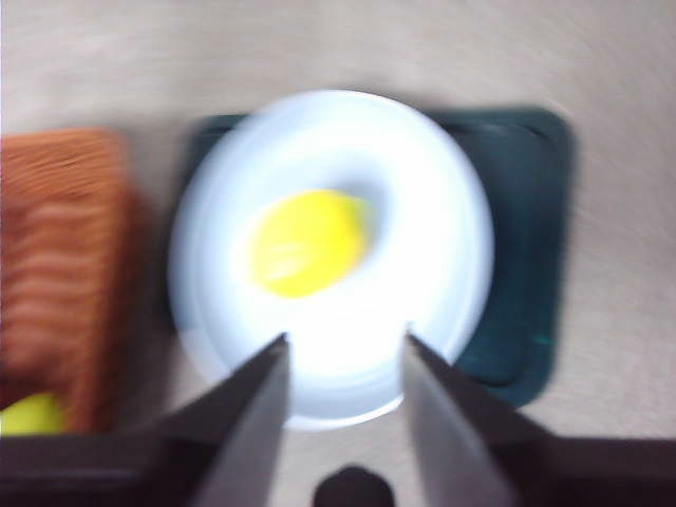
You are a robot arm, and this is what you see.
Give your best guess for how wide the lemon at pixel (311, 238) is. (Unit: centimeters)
6.3
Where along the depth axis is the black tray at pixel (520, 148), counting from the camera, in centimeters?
26.2
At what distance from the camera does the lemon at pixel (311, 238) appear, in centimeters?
24.7
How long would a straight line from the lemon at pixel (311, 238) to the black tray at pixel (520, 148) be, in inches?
4.9
